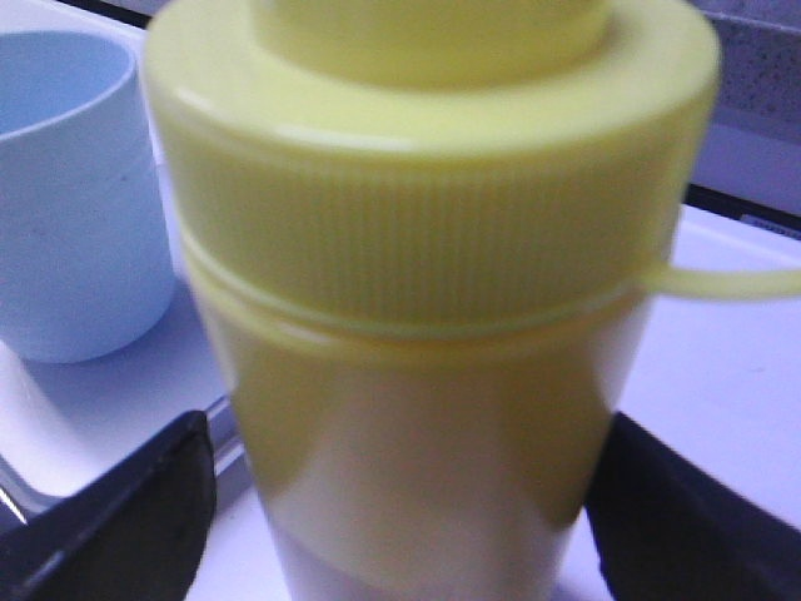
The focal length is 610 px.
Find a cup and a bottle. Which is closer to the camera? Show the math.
Cup: at (88, 281), depth ≈ 17.5 cm
Bottle: at (429, 190), depth ≈ 5.5 cm
Depths: 5.5 < 17.5
Answer: bottle
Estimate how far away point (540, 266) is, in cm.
6.5
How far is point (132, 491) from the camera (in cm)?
8.4
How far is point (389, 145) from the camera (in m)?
0.056
